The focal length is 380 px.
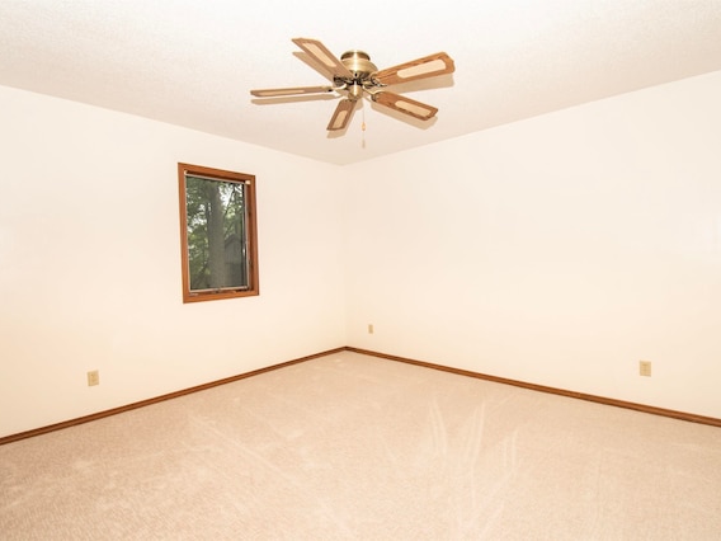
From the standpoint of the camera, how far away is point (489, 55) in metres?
2.39

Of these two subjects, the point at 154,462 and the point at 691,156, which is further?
the point at 691,156

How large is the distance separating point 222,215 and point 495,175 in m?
2.80

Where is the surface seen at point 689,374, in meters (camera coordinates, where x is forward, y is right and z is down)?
(2.84, 2.42, 0.76)

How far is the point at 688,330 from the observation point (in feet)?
9.31

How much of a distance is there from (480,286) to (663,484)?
214 cm

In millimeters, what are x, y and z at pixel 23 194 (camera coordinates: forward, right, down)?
(2702, -2406, -538)

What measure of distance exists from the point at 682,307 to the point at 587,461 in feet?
4.81

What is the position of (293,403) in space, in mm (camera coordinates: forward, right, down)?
(3265, -572, 1137)

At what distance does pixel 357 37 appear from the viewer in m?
2.15

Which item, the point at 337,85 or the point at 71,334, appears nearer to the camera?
the point at 337,85

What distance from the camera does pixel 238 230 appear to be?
415 cm

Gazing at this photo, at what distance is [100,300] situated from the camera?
3.07m

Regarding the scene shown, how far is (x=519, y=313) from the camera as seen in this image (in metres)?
3.65

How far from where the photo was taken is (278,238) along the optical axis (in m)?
4.41

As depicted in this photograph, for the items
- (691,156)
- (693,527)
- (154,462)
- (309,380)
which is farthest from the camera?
(309,380)

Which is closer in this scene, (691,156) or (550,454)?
(550,454)

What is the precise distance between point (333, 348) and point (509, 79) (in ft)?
11.9

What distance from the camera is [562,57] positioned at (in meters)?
2.45

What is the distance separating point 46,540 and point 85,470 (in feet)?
2.00

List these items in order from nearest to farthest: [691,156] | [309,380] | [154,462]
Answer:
[154,462] → [691,156] → [309,380]

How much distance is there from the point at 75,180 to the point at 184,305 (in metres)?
1.33

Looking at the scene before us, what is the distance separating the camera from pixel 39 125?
277cm
